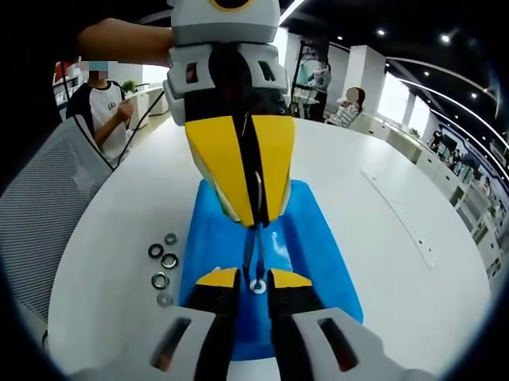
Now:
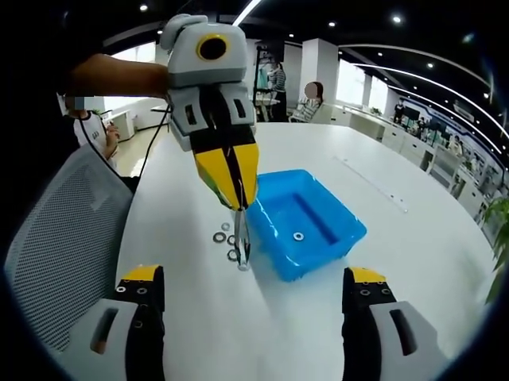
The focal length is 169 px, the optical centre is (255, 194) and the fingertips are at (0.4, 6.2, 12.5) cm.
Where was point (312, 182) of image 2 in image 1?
[311, 202]
